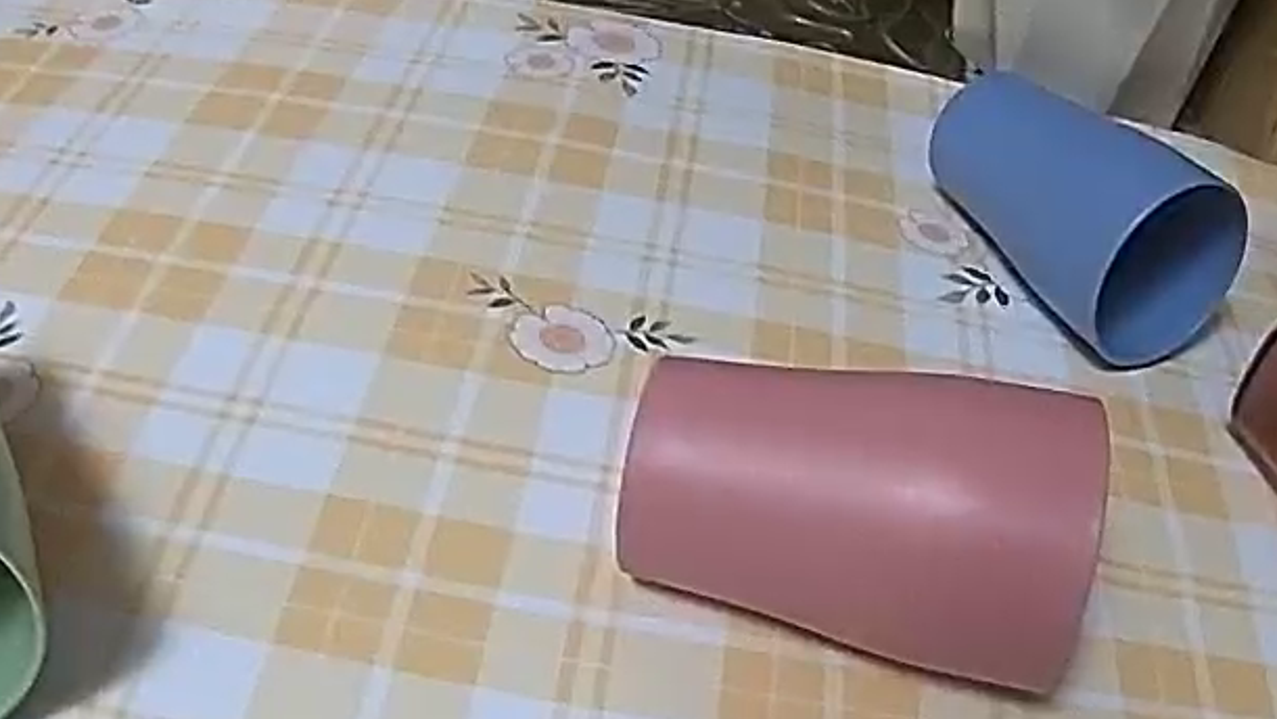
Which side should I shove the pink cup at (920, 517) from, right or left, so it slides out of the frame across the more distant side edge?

right

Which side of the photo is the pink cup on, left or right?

right

